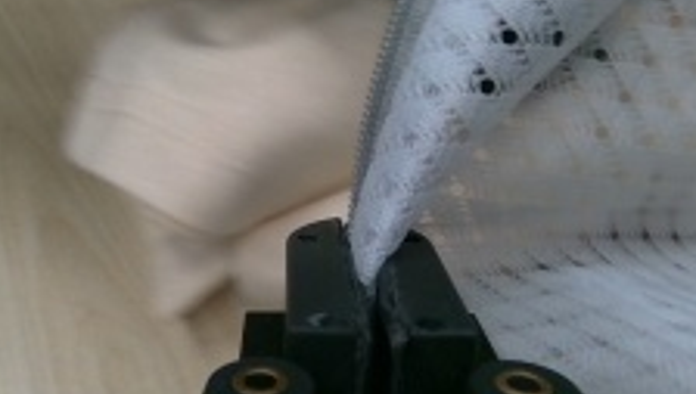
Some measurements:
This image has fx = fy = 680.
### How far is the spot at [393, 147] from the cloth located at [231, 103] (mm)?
Looks like 76 mm.

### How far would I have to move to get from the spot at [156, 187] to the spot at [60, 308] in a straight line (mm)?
Estimated: 53 mm.

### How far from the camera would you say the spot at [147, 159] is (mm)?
It's roughly 163 mm from the lens.

